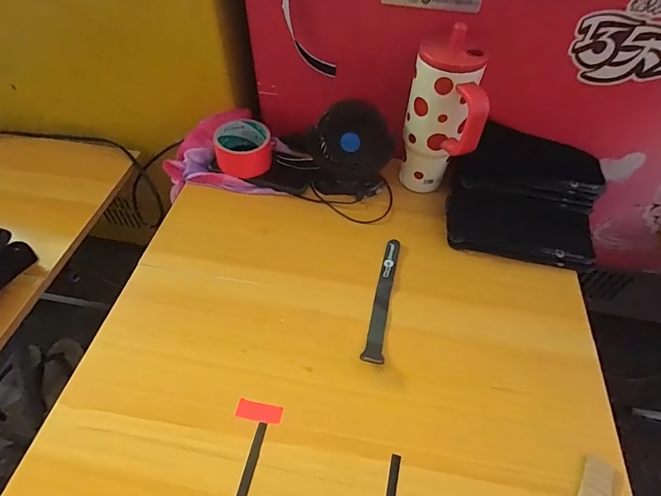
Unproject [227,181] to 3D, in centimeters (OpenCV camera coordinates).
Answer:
(-16.4, -10.6, 62.9)

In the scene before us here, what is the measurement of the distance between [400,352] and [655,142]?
0.49 metres

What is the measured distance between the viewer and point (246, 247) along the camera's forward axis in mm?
573

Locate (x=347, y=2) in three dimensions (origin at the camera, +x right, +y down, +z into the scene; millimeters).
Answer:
(22, -323, 522)

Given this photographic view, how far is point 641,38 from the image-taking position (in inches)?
18.89

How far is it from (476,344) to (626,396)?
30.70 inches

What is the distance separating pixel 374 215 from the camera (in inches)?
23.91

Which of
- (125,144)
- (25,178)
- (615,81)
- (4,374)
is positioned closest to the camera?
(615,81)

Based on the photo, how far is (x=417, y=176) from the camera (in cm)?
61.2

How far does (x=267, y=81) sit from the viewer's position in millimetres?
655

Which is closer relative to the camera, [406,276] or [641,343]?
[406,276]

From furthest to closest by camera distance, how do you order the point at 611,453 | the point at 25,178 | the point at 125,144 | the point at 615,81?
the point at 125,144, the point at 25,178, the point at 615,81, the point at 611,453

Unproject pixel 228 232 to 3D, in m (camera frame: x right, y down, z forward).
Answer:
(-0.151, -0.023, 0.584)

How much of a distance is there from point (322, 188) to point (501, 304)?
311 millimetres

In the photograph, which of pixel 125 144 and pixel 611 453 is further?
pixel 125 144

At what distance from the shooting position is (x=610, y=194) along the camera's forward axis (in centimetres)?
68.8

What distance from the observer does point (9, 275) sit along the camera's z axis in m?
0.56

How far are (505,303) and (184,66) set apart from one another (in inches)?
29.08

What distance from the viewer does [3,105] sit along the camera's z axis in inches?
32.18

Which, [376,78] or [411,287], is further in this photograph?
[376,78]

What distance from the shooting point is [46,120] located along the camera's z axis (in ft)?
2.74

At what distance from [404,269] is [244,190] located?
0.28 m

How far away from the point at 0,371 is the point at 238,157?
0.87 meters
